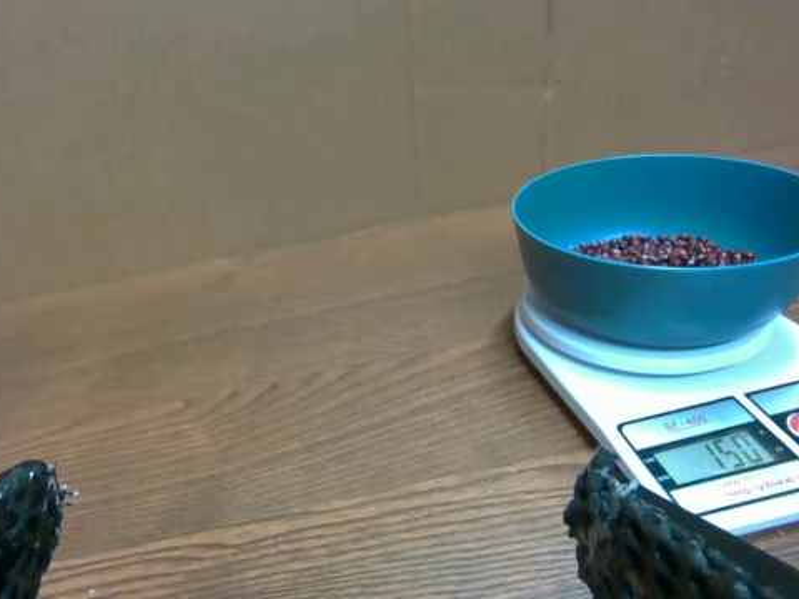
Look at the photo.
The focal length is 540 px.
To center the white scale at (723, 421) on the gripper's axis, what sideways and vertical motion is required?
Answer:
20.6 centimeters right, then 10.5 centimeters down
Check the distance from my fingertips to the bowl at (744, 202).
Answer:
Around 38.2 centimeters
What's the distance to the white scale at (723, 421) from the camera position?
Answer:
Around 27.6 centimeters
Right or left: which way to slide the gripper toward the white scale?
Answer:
Right
